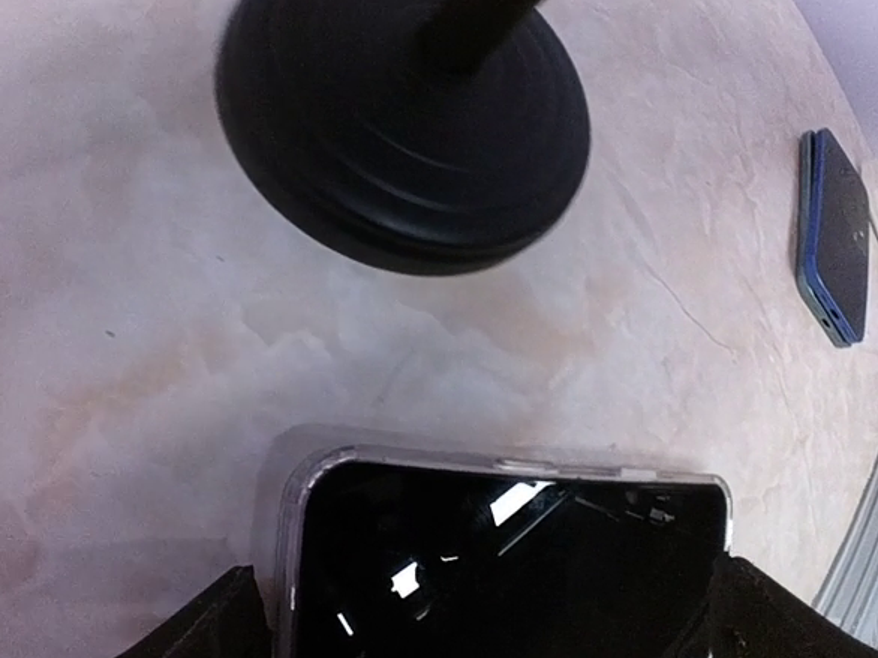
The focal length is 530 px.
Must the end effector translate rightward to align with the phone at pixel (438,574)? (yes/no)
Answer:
no
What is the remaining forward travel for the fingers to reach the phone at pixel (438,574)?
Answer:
1.3 cm
